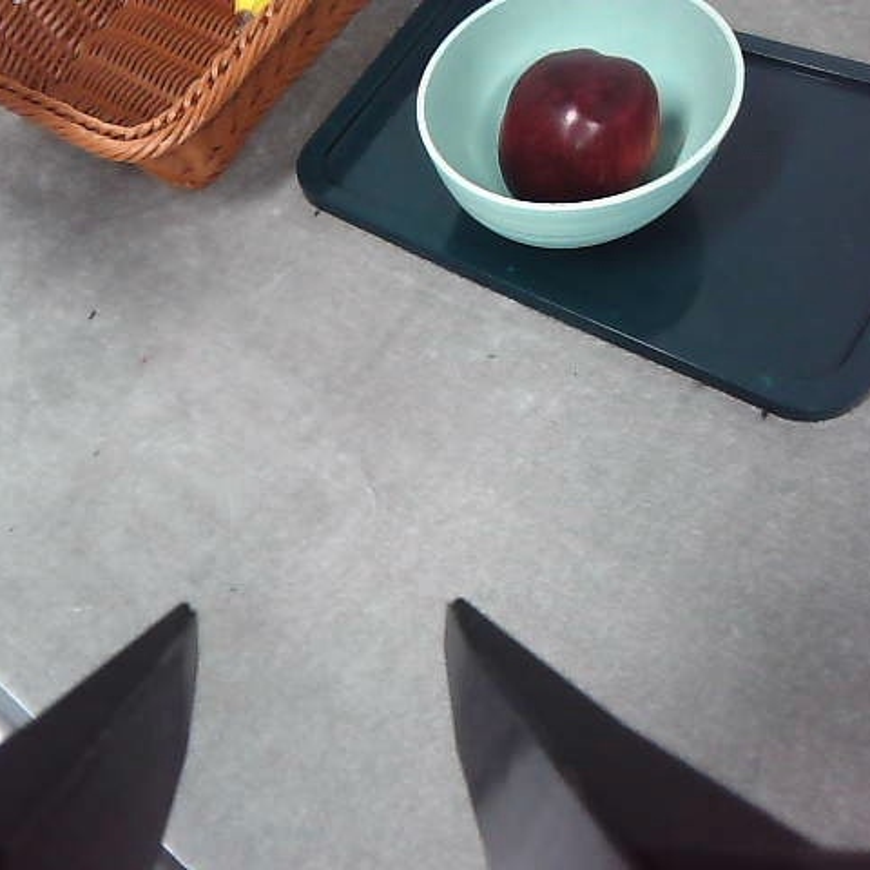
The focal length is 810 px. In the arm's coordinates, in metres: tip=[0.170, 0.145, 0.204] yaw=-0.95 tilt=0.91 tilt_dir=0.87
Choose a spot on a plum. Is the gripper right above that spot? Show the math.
Plum: pixel (579, 124)
Where the gripper would land: (477, 772)
Gap right in the image ≈ 0.065 m
Gap up in the image ≈ 0.218 m
Image right, in the arm's axes = (cos(yaw), sin(yaw)) = (cos(-0.95), sin(-0.95)) = (0.582, -0.813)
Image up, in the arm's axes = (-sin(yaw), cos(yaw)) = (0.813, 0.582)
Move = gap right · image right + gap up · image up = 0.065 · (0.582, -0.813) + 0.218 · (0.813, 0.582) = (0.215, 0.074) m
Target = tip + move = (0.170, 0.145) + (0.215, 0.074) = (0.385, 0.219) m
Distance to move = √(0.215² + 0.074²) = 0.227 m
Lined up (within 0.02 m)? 0.227 ≥ 0.02, so no
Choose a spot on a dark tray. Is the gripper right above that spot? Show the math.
Dark tray: pixel (738, 309)
Where the gripper would land: (477, 772)
Gap right in the image ≈ 0.116 m
Gap up in the image ≈ 0.164 m
Image right, in the arm's axes = (cos(yaw), sin(yaw)) = (cos(-0.95), sin(-0.95)) = (0.582, -0.813)
Image up, in the arm's axes = (-sin(yaw), cos(yaw)) = (0.813, 0.582)
Move = gap right · image right + gap up · image up = 0.116 · (0.582, -0.813) + 0.164 · (0.813, 0.582) = (0.201, 0.001) m
Target = tip + move = (0.170, 0.145) + (0.201, 0.001) = (0.371, 0.146) m
Distance to move = √(0.201² + 0.001²) = 0.201 m
Lined up (within 0.02 m)? 0.201 ≥ 0.02, so no
